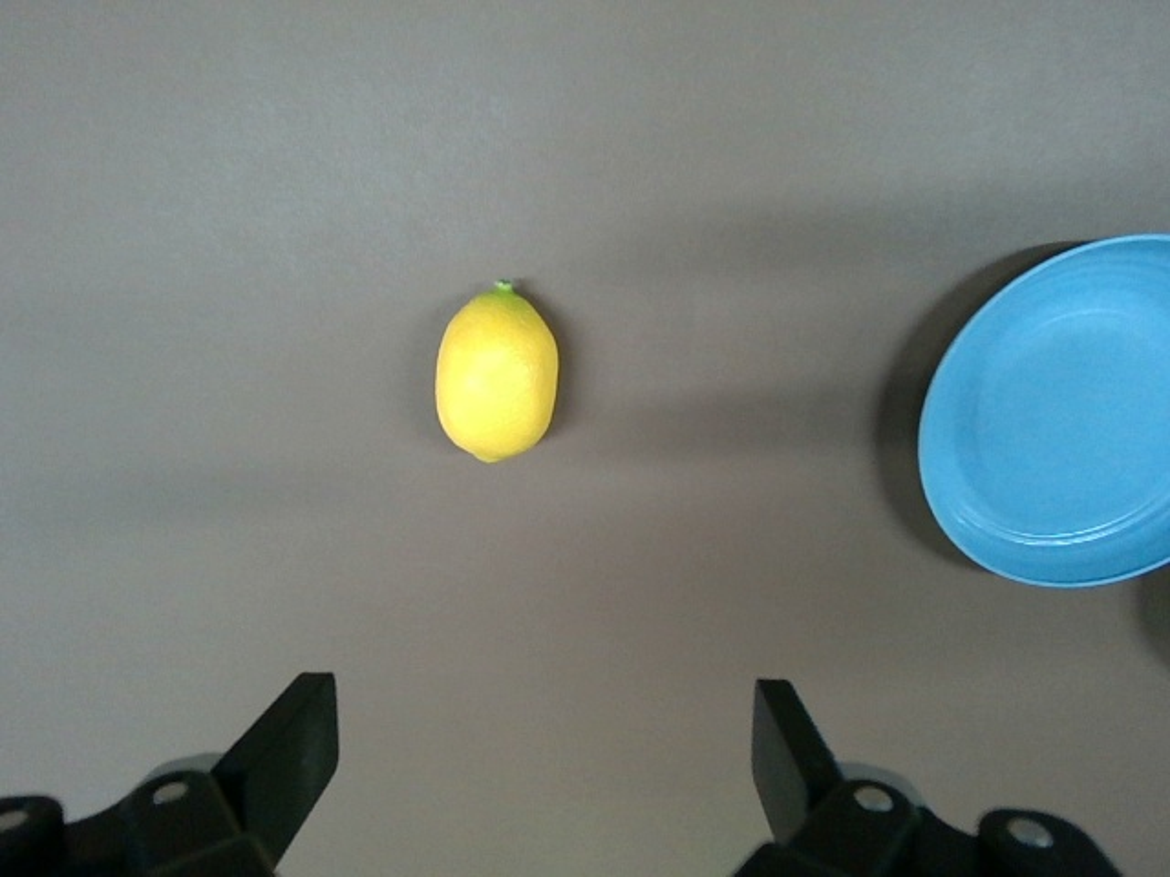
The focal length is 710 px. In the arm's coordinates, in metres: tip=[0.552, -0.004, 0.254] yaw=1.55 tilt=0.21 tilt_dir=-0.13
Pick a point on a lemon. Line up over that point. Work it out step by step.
Lemon: at (498, 351)
Going straight down, the gripper lands at: (582, 424)
Gap right in the image ≈ -0.037 m
Gap up in the image ≈ 0.052 m
Image right, in the arm's axes = (cos(yaw), sin(yaw)) = (cos(1.55), sin(1.55)) = (0.021, 1.000)
Image up, in the arm's axes = (-sin(yaw), cos(yaw)) = (-1.000, 0.021)
Move = gap right × image right + gap up × image up = -0.037 × (0.021, 1.000) + 0.052 × (-1.000, 0.021) = (-0.053, -0.036) m
Goal = tip + move = (0.552, -0.004) + (-0.053, -0.036) = (0.499, -0.040) m
Distance to move = √((-0.053)² + (-0.036)²) = 0.064 m
Lined up to begin with (within 0.02 m)? 0.064 ≥ 0.02, so no
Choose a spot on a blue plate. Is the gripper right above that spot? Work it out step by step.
Blue plate: at (1046, 412)
Going straight down, the gripper lands at: (582, 424)
Gap right in the image ≈ 0.262 m
Gap up in the image ≈ 0.006 m
Image right, in the arm's axes = (cos(yaw), sin(yaw)) = (cos(1.55), sin(1.55)) = (0.021, 1.000)
Image up, in the arm's axes = (-sin(yaw), cos(yaw)) = (-1.000, 0.021)
Move = gap right × image right + gap up × image up = 0.262 × (0.021, 1.000) + 0.006 × (-1.000, 0.021) = (0.000, 0.262) m
Goal = tip + move = (0.552, -0.004) + (0.000, 0.262) = (0.552, 0.258) m
Distance to move = √(0.000² + 0.262²) = 0.262 m
Lined up (within 0.02 m)? 0.262 ≥ 0.02, so no
